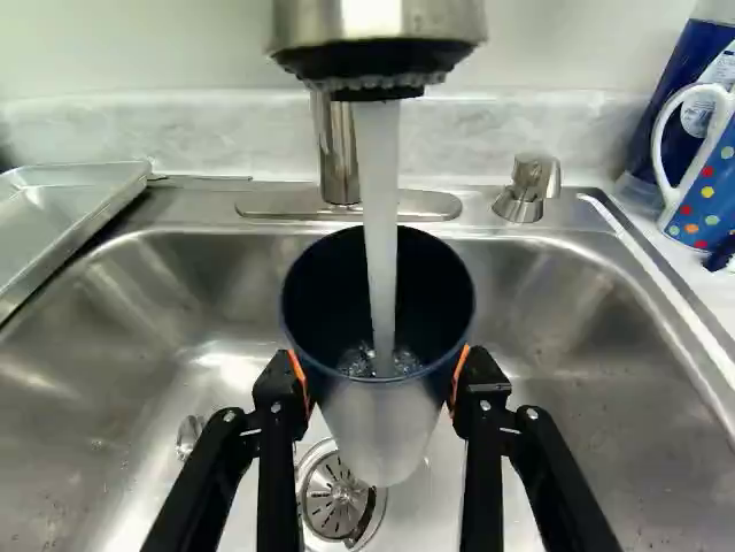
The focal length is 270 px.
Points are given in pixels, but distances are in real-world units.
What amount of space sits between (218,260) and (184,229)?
0.05m

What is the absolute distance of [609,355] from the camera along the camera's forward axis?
0.26m

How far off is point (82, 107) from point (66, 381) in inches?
13.04

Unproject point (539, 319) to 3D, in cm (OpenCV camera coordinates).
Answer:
(18.8, 3.7, 31.8)

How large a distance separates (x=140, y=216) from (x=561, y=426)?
1.767 feet

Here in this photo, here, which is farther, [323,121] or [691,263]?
[691,263]

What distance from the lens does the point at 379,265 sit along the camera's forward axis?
102 millimetres

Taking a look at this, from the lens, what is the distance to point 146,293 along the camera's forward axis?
321mm

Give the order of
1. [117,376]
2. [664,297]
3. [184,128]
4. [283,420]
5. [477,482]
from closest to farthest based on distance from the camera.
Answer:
1. [477,482]
2. [283,420]
3. [664,297]
4. [117,376]
5. [184,128]

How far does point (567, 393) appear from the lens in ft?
1.00

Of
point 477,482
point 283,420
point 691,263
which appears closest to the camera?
point 477,482

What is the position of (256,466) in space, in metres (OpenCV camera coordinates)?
(-0.145, 0.213, 0.324)

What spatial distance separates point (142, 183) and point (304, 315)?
343 mm

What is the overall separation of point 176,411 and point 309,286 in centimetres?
35.5

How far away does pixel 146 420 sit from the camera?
0.34 metres

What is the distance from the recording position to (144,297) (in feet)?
1.05

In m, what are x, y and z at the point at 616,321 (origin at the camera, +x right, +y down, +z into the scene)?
(0.217, 0.031, 0.247)

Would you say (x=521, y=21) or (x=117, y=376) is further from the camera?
(x=117, y=376)

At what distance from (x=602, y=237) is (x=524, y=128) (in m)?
0.15

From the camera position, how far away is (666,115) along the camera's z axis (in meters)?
0.24

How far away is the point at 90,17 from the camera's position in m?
0.28

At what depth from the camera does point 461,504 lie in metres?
0.30
